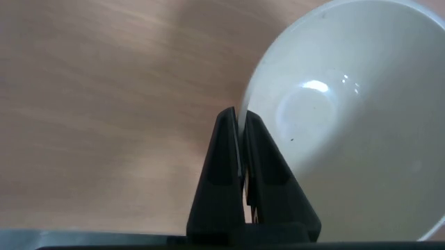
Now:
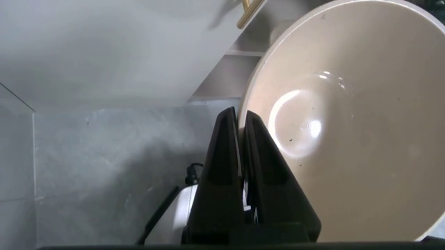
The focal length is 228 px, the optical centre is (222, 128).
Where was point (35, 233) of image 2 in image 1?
out of view
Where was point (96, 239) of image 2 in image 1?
out of view
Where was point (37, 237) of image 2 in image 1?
out of view
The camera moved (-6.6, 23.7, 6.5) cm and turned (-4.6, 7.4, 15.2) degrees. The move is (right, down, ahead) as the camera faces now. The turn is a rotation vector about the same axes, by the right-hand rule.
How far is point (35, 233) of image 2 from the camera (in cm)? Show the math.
Same point in image 1: out of view, so can't triangulate
Depth by eye: about 60.6 cm
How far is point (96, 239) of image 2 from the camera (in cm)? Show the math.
Same point in image 1: out of view, so can't triangulate
Depth by eye: about 66.1 cm
